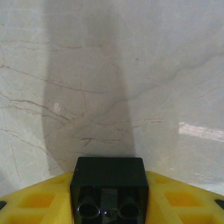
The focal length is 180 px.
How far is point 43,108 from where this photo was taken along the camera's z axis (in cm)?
8.4

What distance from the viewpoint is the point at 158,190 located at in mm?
70

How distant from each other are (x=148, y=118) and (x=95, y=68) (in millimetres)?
32

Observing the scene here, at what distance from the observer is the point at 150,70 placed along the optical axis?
7.6 centimetres

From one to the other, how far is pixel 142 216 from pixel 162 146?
0.032m

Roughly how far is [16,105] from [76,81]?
0.031 meters

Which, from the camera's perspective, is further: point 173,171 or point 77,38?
point 173,171

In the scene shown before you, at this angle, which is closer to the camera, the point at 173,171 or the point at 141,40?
the point at 141,40

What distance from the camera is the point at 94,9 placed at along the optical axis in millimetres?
68

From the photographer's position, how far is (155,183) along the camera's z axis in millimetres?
76

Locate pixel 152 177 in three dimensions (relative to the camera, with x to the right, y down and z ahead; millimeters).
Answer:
(18, 29, 82)

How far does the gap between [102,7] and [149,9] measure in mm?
17

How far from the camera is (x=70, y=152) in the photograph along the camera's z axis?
0.092m

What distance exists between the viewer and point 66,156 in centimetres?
9.3

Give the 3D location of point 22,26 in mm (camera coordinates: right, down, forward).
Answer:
(-35, -34, 71)

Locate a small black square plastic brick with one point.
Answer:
(109, 175)

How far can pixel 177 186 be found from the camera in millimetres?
73
